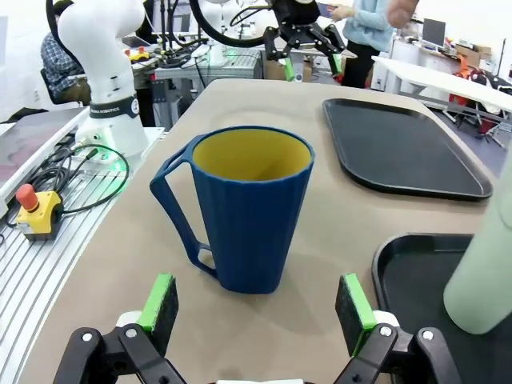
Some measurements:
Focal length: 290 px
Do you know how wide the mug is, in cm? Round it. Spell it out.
Ten centimetres.
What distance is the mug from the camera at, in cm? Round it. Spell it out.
Sixteen centimetres.
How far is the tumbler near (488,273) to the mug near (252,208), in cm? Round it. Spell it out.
Eighteen centimetres.
